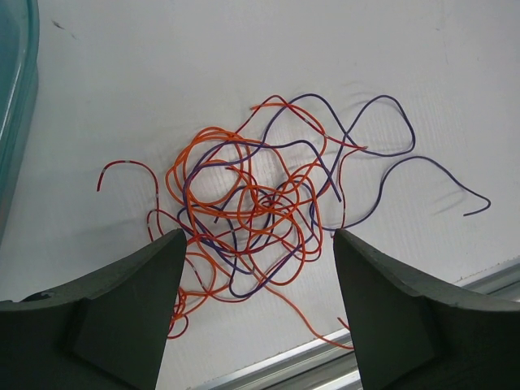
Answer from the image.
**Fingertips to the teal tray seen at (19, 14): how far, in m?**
Distance is 0.136 m.

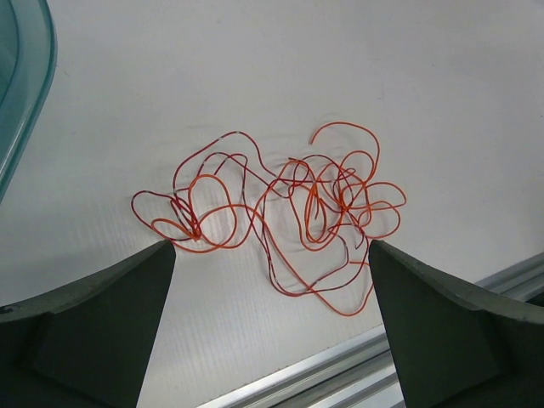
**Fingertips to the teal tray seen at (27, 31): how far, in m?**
Distance is 0.159 m.

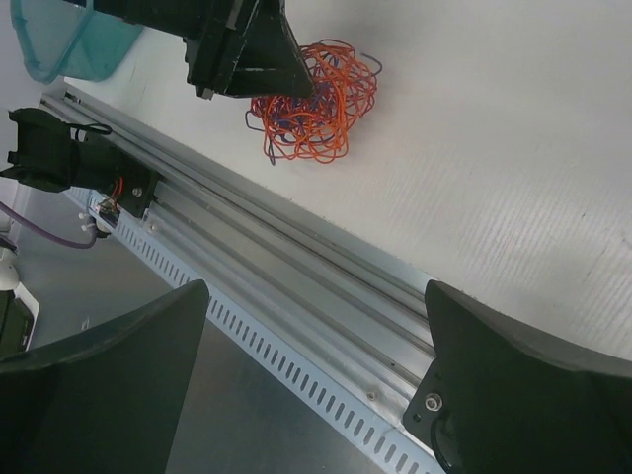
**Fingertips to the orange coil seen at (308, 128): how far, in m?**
Distance is 0.223 m.

